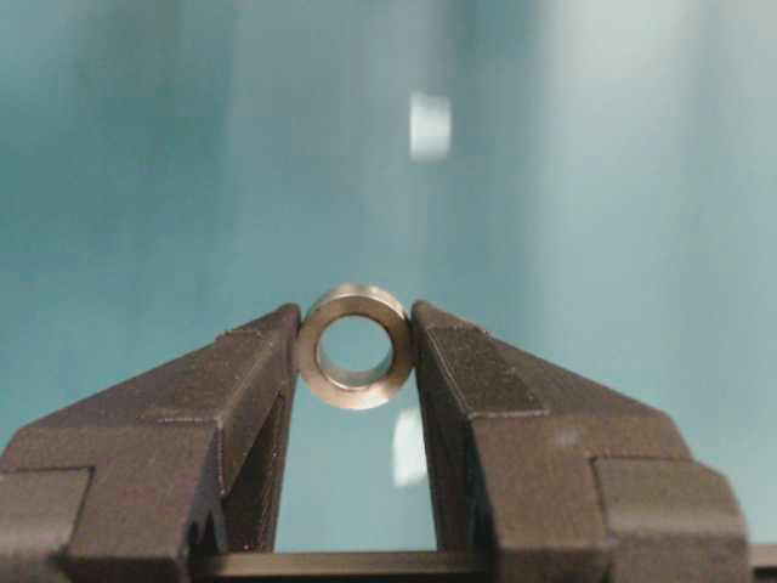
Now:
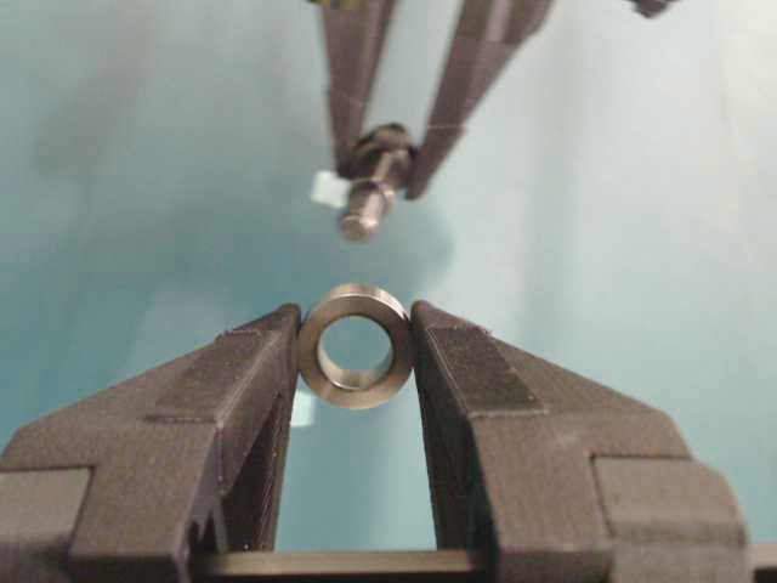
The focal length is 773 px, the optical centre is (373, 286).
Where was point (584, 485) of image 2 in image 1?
on the gripper
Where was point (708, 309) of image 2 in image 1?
out of view
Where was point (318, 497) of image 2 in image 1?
[466, 274]
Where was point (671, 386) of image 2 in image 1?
out of view
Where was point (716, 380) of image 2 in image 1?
out of view
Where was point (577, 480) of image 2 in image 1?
on the gripper
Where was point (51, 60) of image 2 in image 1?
out of view
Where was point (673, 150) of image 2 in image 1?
out of view
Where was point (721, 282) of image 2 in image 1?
out of view
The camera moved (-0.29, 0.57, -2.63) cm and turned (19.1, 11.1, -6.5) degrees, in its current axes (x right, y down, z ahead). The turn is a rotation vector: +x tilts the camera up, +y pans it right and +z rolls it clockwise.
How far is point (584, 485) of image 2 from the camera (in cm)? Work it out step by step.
In image 1: it moves with the camera, so can't triangulate
Depth ≈ 7.3 cm
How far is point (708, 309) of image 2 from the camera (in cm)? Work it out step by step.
In image 1: out of view, so can't triangulate
Depth ≈ 31.1 cm
